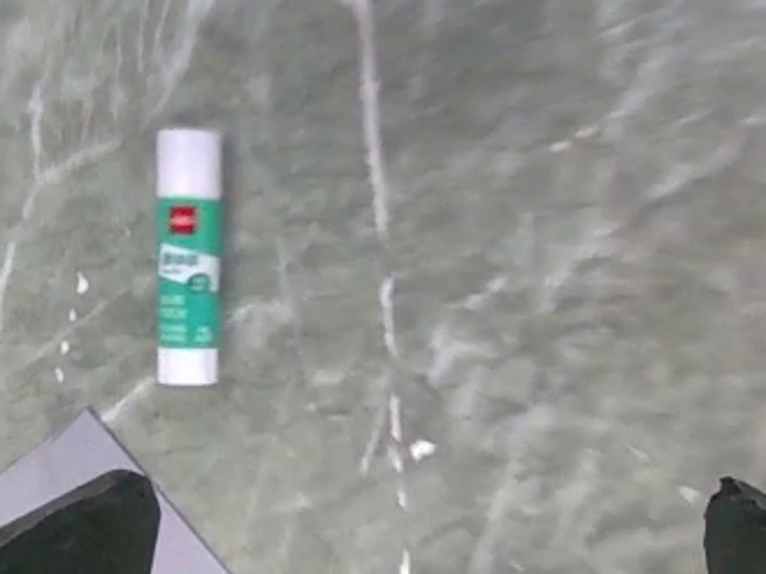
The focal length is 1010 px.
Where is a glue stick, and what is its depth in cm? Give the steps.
Position in the image: (189, 256)
Edge pixels: (190, 126), (190, 386)
Size in pixels = 386 − 126 = 260 px
Real size ≈ 8.2 cm
Depth = focal length × real size / size in pixels = 1010 × 8.2 / 260 = 31.9 cm
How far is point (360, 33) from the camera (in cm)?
34.3
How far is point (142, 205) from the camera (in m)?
0.329
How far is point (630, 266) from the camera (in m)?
0.382
